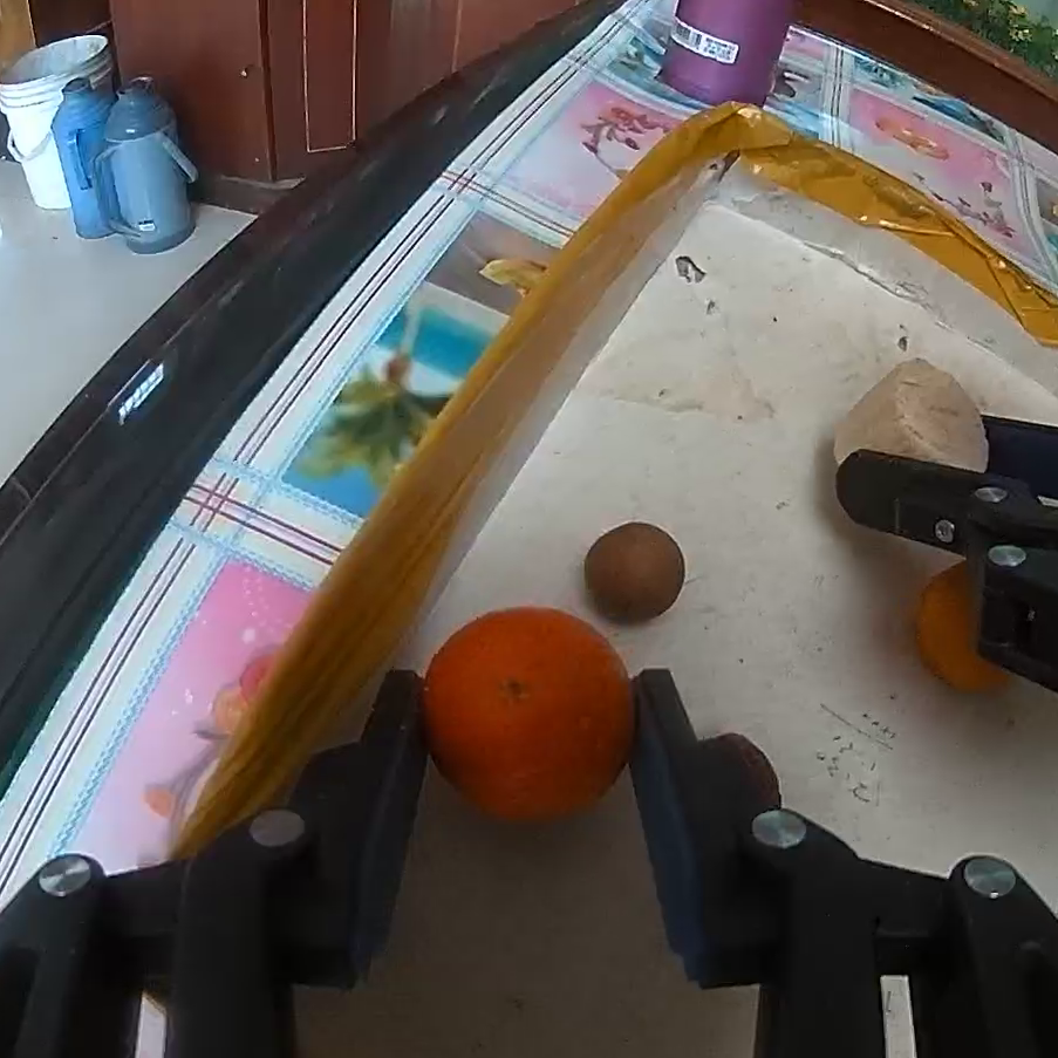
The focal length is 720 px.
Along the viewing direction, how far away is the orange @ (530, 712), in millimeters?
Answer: Approximately 99 mm.
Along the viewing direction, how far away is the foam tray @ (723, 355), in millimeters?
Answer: Approximately 208 mm.
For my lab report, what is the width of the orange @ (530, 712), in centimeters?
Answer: Around 3.1 cm, I'd say.
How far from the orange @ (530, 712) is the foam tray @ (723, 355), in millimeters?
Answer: Roughly 145 mm.
